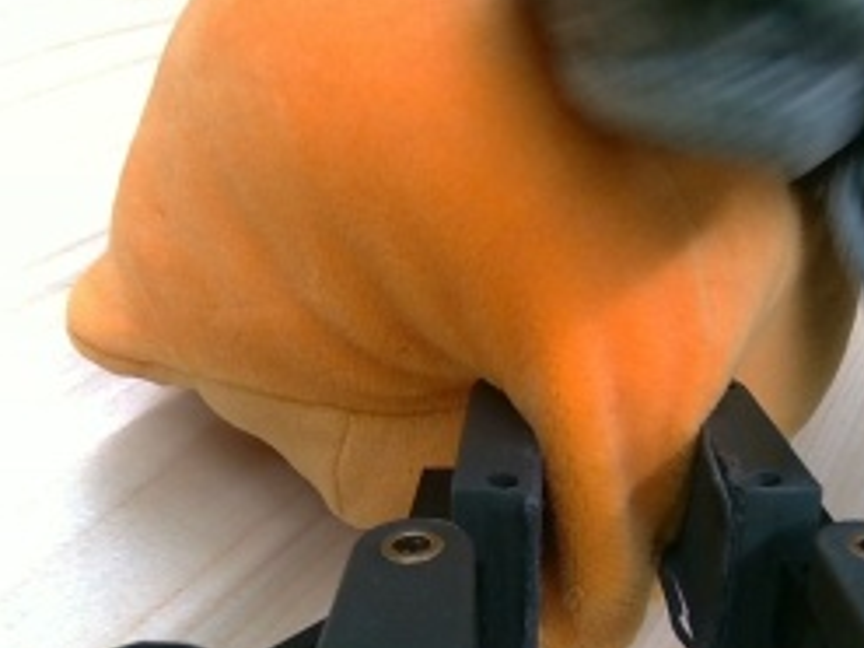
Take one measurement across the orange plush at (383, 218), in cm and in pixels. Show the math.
Real size: about 7.5 cm
Edges: (161, 75), (699, 422)
Size in pixels = sqrt((699 - 161)^2 + (422 - 75)^2) = 640 px
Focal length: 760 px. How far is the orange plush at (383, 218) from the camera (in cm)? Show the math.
Depth = focal length * real size / size in pixels = 760 * 7.5 / 640 = 8.9 cm
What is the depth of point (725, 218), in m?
0.082
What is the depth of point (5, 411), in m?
0.144
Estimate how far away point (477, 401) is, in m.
0.092
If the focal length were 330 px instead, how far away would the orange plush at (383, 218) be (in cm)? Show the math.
Depth = focal length * real size / size in pixels = 330 * 7.5 / 640 = 3.9 cm
